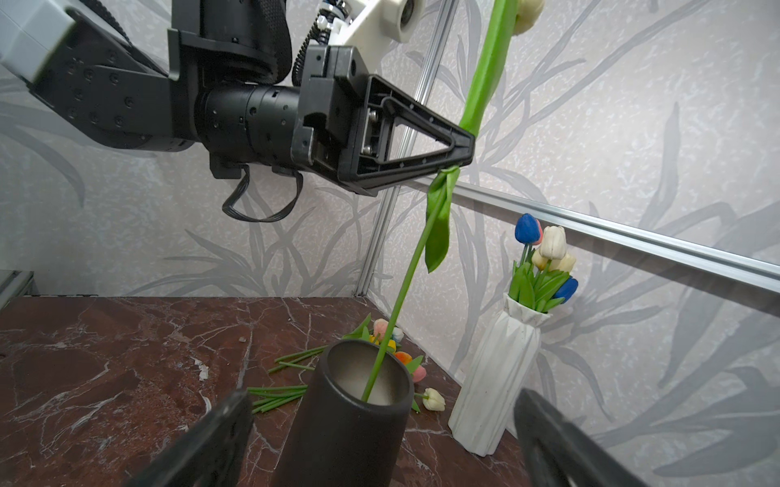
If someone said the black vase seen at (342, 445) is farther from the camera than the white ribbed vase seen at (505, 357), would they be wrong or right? Wrong.
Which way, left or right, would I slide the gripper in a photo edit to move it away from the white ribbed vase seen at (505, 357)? Left.
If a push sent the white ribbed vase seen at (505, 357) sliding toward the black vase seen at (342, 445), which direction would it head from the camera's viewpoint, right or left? Left.
